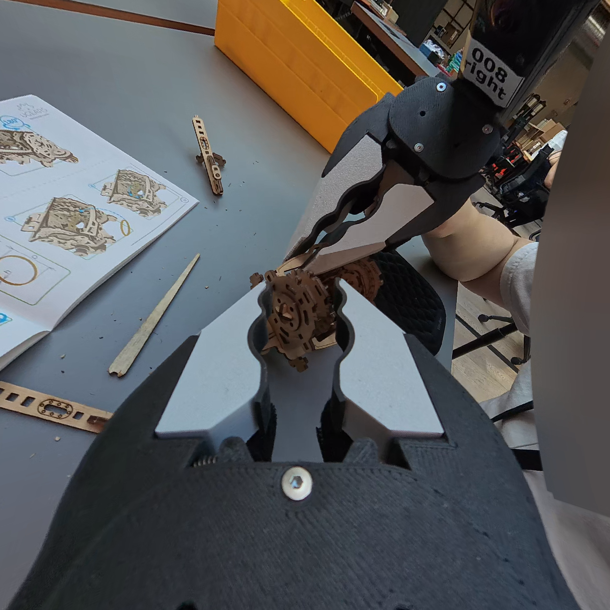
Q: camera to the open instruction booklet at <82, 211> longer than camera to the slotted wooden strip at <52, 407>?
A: Yep.
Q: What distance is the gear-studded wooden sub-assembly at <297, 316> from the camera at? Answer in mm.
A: Around 139 mm.
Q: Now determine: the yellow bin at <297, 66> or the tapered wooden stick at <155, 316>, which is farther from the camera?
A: I think the yellow bin.
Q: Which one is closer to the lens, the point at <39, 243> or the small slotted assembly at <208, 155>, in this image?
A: The point at <39, 243> is in front.
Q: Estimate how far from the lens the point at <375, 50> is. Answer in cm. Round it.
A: The depth is 137 cm.
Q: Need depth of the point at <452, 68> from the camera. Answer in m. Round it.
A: Close to 3.70 m.
